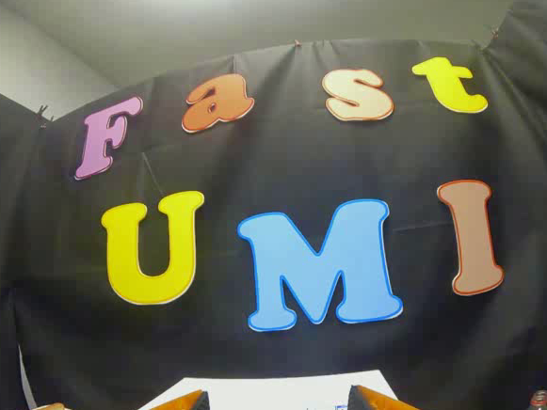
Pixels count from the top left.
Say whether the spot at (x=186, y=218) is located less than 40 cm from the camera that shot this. nope
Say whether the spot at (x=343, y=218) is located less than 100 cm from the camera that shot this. yep
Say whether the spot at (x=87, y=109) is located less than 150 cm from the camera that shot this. yep
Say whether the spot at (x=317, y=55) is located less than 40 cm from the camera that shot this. nope
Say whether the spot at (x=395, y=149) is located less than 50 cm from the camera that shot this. nope
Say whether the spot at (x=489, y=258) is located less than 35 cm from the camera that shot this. nope
